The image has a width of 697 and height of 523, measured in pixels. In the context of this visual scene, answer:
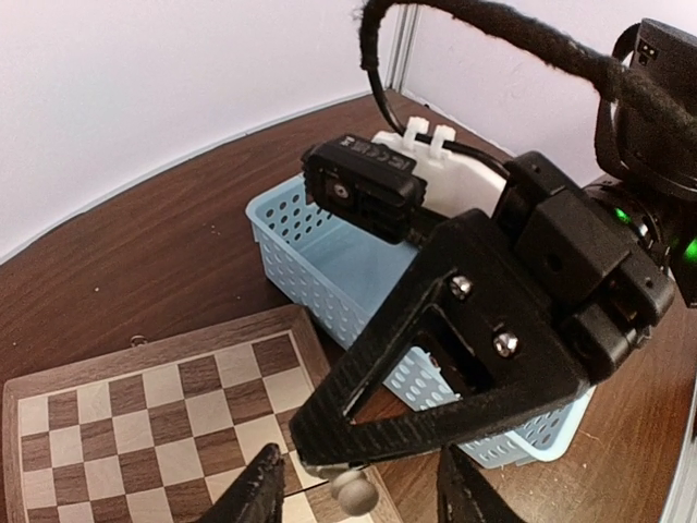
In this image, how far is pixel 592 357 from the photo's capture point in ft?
0.267

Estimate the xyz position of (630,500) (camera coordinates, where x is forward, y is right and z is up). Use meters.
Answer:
(0.234, 0.257, -0.216)

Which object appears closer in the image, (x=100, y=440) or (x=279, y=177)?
(x=100, y=440)

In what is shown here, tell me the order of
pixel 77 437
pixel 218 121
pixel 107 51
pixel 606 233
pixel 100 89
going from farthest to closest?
pixel 218 121 → pixel 100 89 → pixel 107 51 → pixel 77 437 → pixel 606 233

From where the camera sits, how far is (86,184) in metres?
0.378

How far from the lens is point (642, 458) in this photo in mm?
261

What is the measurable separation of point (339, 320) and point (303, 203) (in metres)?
0.121

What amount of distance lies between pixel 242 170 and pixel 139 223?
0.487 feet

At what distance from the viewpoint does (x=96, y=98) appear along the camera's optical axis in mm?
324

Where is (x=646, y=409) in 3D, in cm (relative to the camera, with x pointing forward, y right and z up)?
(29.7, 31.5, -15.0)

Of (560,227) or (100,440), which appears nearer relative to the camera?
(560,227)

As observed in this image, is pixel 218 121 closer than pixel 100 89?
No

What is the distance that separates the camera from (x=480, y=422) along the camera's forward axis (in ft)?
0.284

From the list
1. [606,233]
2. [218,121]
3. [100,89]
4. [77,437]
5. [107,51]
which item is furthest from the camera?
[218,121]

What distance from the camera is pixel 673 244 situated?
12.4 cm

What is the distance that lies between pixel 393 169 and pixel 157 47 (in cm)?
40.0

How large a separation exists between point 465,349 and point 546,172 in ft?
0.218

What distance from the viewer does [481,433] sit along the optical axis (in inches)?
3.41

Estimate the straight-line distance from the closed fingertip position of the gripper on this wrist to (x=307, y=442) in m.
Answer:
0.016

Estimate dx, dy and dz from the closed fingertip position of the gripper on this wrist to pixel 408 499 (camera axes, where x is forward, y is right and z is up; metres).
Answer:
(0.142, 0.036, -0.116)

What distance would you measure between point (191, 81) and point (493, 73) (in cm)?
50.3

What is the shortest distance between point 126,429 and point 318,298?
0.179m

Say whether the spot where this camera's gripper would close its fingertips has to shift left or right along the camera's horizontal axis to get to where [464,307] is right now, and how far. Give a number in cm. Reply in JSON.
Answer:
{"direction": "right", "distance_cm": 3.0}

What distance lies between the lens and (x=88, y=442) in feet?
0.654

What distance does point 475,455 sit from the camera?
0.247 meters

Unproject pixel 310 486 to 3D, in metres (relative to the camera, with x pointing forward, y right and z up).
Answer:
(0.214, -0.031, -0.142)

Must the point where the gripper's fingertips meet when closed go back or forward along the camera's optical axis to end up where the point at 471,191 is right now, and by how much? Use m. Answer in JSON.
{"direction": "forward", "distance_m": 0.046}
